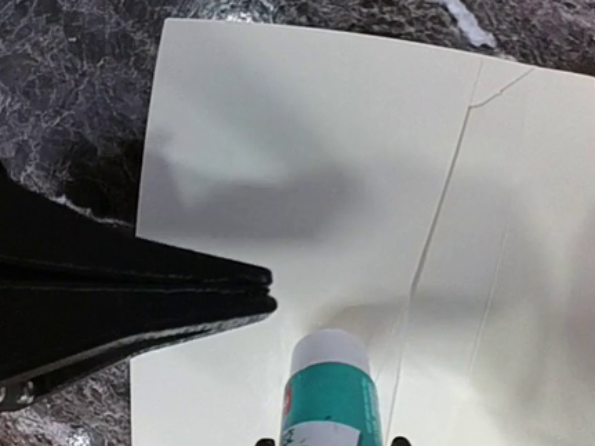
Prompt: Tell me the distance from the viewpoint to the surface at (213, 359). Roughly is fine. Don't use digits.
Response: Fifteen centimetres.

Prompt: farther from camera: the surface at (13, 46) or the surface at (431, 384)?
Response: The surface at (13, 46).

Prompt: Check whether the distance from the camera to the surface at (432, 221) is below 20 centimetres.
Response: Yes.

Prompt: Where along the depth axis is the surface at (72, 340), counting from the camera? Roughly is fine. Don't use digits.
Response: Seven centimetres.

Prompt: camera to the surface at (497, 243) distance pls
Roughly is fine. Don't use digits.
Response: Twelve centimetres.

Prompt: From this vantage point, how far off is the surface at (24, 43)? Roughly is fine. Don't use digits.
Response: Fifteen centimetres.

